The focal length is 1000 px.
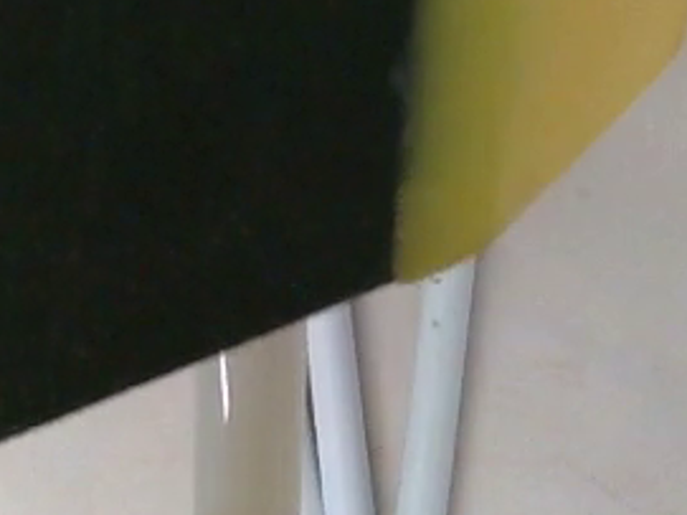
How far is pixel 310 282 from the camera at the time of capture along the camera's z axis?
4.8cm

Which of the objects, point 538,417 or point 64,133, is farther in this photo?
point 538,417

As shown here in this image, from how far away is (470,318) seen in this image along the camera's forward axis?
0.193 metres

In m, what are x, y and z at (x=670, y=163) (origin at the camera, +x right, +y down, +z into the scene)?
(0.055, -0.016, 0.178)

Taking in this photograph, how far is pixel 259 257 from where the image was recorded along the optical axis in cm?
4.6

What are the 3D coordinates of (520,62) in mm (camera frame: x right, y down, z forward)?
(9, -10, 51)

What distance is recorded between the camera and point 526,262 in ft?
0.619

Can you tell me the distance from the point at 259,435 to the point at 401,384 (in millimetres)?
121

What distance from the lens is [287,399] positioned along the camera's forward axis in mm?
81

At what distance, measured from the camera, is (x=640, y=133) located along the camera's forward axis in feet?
0.592

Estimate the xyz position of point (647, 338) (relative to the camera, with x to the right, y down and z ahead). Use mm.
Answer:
(53, 14, 179)

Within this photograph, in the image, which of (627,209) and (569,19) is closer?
(569,19)

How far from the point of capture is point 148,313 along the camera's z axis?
4.4cm

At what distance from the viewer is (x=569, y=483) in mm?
185

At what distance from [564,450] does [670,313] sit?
31 millimetres

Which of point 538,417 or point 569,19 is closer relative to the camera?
point 569,19

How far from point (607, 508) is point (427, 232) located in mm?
146

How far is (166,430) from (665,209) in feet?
0.380

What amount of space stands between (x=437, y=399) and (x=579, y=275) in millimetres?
35

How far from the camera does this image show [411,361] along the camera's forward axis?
198 mm
